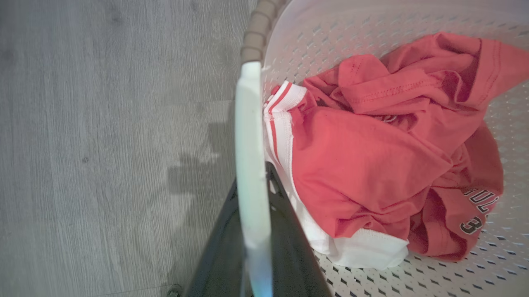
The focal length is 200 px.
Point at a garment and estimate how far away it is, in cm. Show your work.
Pixel: (397, 172)
Opposite edges: (370, 230), (405, 45)
Size in pixels = √((405 − 370)² + (230 − 45)²) = 188 px
True size ≈ 16.2 cm
Distance from the camera = focal length × true size ÷ size in pixels = 200 × 16.2 ÷ 188 = 17.2 cm
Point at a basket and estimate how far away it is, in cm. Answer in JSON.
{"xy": [306, 33], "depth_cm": 13.1}
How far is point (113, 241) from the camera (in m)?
0.335
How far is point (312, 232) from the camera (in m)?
0.177
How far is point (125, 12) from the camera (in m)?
0.351
